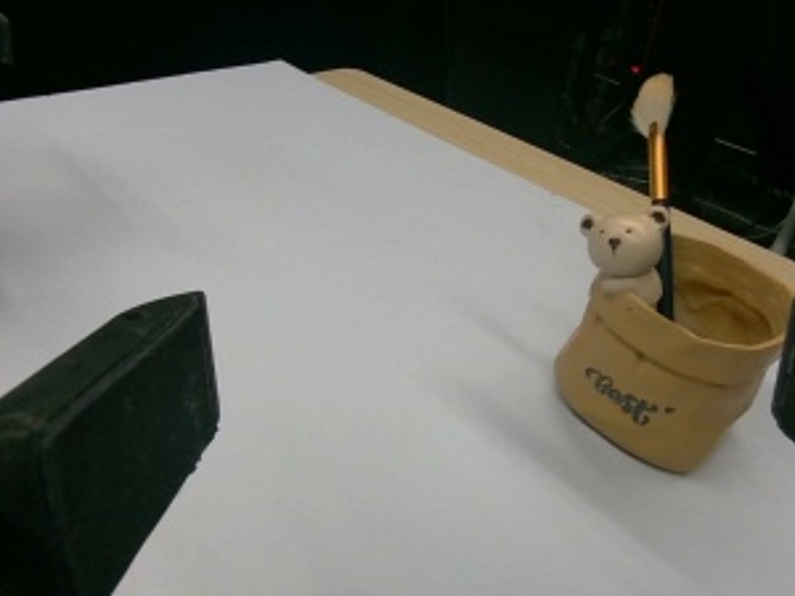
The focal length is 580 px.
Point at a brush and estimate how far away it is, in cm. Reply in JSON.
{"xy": [653, 101], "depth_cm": 26.2}
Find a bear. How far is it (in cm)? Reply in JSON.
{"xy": [626, 237], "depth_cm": 21.2}
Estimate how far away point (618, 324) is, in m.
0.225
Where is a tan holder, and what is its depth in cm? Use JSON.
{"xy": [658, 377], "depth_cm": 22.0}
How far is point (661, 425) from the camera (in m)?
0.230
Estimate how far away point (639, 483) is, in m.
0.243
